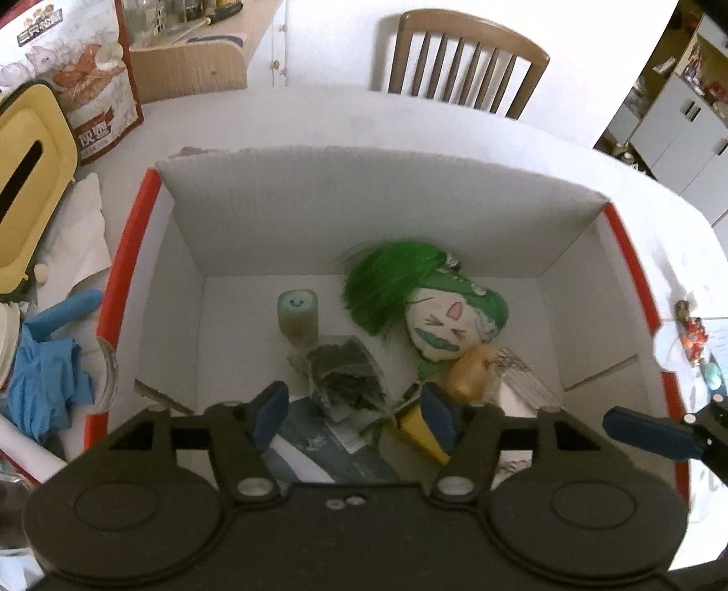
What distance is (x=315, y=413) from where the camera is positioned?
168 mm

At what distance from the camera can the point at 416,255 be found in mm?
201

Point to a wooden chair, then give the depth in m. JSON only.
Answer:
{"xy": [472, 29], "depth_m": 0.611}

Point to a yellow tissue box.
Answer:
(32,182)

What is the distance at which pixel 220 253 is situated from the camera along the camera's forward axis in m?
0.200

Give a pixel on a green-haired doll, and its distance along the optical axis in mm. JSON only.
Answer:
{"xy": [432, 314], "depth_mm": 192}

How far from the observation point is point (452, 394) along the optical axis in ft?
0.575

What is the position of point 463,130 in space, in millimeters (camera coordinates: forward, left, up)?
(342, -123, 209)

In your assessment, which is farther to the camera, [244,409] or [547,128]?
[547,128]

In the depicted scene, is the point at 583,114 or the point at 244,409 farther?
the point at 583,114

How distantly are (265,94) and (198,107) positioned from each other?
0.082 metres

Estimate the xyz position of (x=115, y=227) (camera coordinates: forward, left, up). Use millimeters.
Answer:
(233, 210, 72)

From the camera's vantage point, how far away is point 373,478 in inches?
6.45

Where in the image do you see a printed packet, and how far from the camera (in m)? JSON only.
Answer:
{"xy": [314, 437], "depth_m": 0.161}

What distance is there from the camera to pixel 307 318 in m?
0.173

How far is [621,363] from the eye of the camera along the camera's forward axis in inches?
6.29

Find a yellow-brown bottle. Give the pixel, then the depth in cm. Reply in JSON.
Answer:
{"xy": [469, 371], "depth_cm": 17.4}

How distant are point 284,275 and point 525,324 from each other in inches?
7.15

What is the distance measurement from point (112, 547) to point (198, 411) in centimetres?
16.0

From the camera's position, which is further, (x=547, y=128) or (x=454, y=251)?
(x=547, y=128)

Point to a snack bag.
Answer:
(91, 82)

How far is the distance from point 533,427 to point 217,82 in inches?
18.19

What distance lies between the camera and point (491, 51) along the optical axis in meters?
0.690
